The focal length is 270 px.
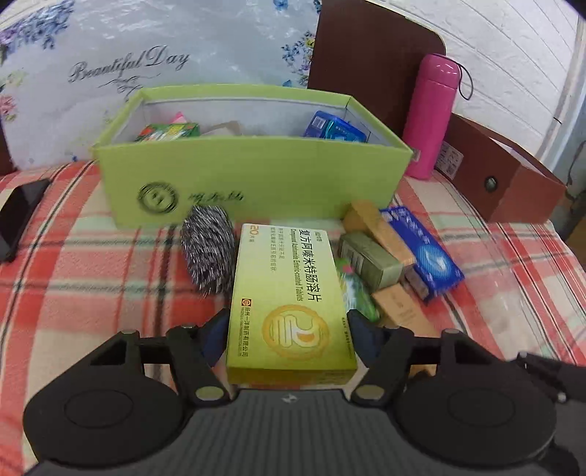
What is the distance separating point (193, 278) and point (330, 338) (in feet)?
0.382

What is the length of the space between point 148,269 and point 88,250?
7.1cm

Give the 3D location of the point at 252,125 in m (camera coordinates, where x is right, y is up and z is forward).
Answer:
(-0.049, 0.161, 0.332)

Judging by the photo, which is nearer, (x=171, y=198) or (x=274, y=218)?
(x=171, y=198)

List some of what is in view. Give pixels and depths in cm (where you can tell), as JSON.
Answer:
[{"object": "green packet", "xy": [169, 132], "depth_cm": 24.1}, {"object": "phone", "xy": [18, 216]}, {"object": "green box", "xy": [256, 183], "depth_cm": 22.4}, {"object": "steel scrubber", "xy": [209, 253], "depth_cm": 18.9}, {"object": "flowered bag", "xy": [128, 66], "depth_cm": 24.2}, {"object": "yellow box", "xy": [289, 300], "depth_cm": 14.2}]

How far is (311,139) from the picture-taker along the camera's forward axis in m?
0.202

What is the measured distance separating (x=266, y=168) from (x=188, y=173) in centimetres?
6.3

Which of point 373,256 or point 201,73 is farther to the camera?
point 201,73

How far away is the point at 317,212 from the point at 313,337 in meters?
0.161

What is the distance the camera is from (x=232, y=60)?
0.275 meters

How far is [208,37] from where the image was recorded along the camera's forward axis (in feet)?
0.805

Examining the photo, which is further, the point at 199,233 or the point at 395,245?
the point at 395,245

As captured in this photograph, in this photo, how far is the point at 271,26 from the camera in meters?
0.250

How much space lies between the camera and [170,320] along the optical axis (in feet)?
0.573

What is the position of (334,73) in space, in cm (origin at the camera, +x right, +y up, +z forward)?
(6.1, 23.5, 31.1)

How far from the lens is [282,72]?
29.8 cm

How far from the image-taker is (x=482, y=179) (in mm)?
335

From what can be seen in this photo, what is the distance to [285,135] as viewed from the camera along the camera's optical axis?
1.156ft
